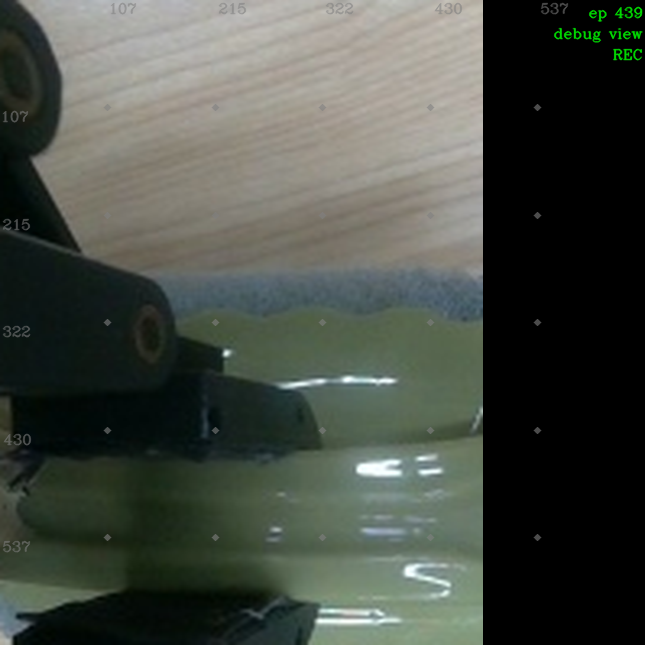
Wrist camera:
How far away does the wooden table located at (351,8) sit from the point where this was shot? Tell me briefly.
About 6.7 inches from the camera.
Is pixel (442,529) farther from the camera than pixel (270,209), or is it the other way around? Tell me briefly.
Probably pixel (270,209).
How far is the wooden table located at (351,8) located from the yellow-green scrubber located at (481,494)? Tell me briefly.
~4.8 inches
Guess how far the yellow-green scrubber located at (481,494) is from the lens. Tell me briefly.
Depth: 3.4 inches.
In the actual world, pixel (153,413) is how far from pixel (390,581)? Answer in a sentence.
I get 1.6 inches.
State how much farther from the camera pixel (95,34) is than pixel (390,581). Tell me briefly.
Approximately 3.3 inches.
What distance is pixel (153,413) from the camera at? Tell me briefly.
3.0 inches.
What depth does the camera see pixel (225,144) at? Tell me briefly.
About 7.0 inches.
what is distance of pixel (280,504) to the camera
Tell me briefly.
Maybe 3.5 inches.
